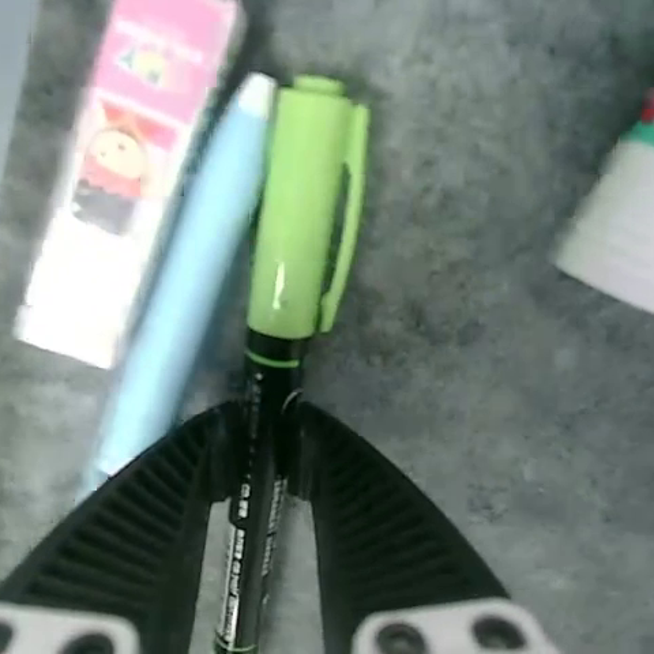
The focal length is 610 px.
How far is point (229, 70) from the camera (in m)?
0.10
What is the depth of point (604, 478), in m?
0.13
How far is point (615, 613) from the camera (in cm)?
13.7
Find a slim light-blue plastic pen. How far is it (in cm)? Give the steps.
Position in the image: (218, 207)
Edge pixels: (157, 279), (215, 301)
Apparent span = √((215 − 157)² + (301 − 279)²) = 62 px
Physical span ≈ 1.1 cm
Depth = focal length × physical span ÷ apparent span = 610 × 1.1 ÷ 62 = 10.8 cm
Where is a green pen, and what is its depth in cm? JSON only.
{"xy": [322, 130], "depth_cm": 10.2}
